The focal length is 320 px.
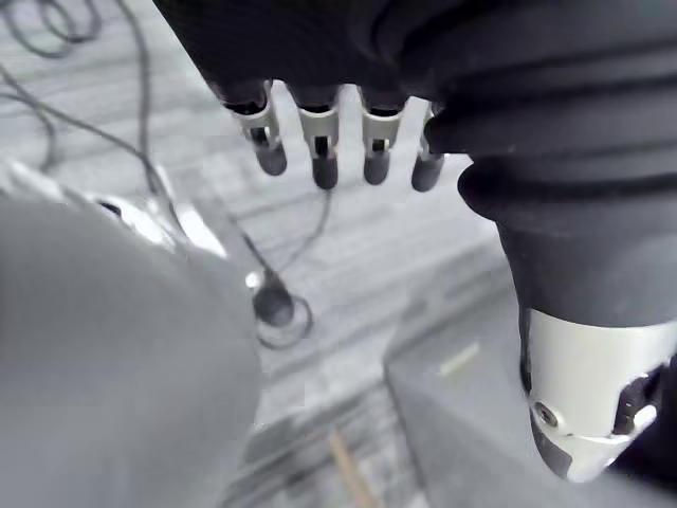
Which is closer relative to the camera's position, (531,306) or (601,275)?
(601,275)

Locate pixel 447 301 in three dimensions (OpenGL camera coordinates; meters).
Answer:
(0.233, -0.087, -0.737)

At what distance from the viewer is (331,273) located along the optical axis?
0.640 meters

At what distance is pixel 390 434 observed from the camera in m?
0.688

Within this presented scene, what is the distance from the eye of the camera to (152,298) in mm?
128

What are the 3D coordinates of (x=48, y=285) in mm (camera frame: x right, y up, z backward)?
(-92, -7, -98)

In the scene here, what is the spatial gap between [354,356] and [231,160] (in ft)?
1.457

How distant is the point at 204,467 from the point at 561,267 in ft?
0.484

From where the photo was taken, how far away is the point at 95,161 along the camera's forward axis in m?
0.499

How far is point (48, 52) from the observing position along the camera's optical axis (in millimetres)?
476

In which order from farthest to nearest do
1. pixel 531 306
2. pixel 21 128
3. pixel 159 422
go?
pixel 21 128
pixel 159 422
pixel 531 306

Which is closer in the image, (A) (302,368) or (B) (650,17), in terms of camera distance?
(B) (650,17)

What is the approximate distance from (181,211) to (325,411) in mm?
458

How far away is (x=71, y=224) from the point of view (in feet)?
0.373

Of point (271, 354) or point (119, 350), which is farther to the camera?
point (271, 354)

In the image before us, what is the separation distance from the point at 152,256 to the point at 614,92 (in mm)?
163

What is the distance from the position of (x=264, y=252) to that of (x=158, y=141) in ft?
0.815

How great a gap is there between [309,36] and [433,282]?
2.255 feet

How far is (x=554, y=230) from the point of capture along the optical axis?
0.062m

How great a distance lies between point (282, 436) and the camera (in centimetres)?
60.6

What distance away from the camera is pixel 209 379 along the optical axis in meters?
0.140

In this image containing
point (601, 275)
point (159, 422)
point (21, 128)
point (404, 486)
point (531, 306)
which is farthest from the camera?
point (404, 486)

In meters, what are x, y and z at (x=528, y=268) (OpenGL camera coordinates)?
(0.044, -0.001, -0.077)
